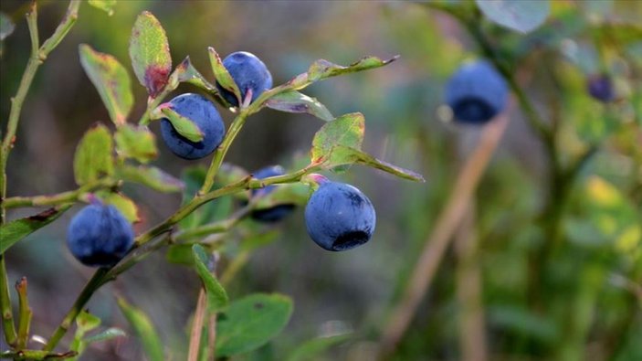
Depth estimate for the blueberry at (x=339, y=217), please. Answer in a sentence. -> From where the picture was taken, the blueberry at (x=339, y=217) is about 140 mm away.
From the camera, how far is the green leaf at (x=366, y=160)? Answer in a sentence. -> The camera sees the green leaf at (x=366, y=160) at a depth of 137 mm.
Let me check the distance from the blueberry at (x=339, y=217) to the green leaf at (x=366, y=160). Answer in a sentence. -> The direct distance between the blueberry at (x=339, y=217) and the green leaf at (x=366, y=160) works out to 7 mm.
